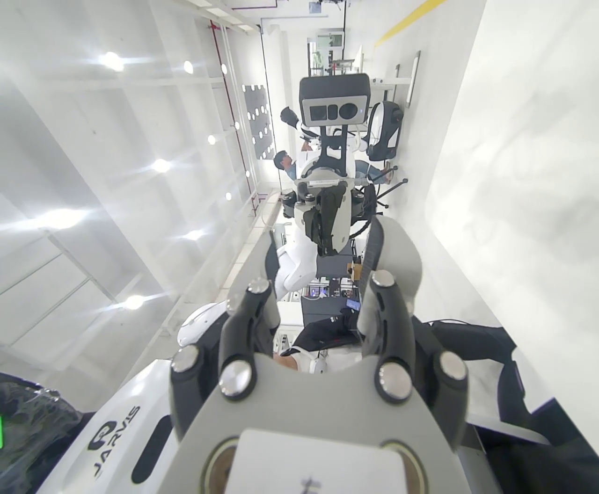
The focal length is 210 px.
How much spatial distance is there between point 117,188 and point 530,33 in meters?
4.518

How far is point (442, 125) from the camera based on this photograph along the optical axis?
168.9cm

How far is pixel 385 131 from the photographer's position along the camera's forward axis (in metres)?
2.520

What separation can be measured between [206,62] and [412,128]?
5.314 metres

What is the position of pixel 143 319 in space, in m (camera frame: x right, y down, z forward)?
(-3.069, 1.569, 3.695)

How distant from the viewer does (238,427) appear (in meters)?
0.051

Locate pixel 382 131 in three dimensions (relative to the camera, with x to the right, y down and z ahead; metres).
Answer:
(0.787, -1.201, 2.514)

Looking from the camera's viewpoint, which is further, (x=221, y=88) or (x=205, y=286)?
(x=221, y=88)

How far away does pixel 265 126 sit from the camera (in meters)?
6.074

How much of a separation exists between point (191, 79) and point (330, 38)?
337.5 centimetres

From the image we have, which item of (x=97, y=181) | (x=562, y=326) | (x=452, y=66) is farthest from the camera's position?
(x=97, y=181)

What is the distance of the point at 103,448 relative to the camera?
28.4 centimetres

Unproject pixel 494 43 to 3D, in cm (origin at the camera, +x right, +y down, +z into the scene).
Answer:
(24.8, -26.3, 29.2)

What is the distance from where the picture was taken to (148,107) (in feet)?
12.042

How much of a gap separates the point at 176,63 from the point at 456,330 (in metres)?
5.988

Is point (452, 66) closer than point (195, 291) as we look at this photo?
Yes

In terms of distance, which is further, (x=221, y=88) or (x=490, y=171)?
(x=221, y=88)

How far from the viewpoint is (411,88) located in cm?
228.2

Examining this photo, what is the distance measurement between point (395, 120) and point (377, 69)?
5.591ft

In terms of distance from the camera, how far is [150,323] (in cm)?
381.2

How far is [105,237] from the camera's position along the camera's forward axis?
10.413 ft

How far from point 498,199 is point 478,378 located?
1423 millimetres

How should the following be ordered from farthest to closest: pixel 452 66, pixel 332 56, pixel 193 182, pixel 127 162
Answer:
1. pixel 332 56
2. pixel 193 182
3. pixel 127 162
4. pixel 452 66
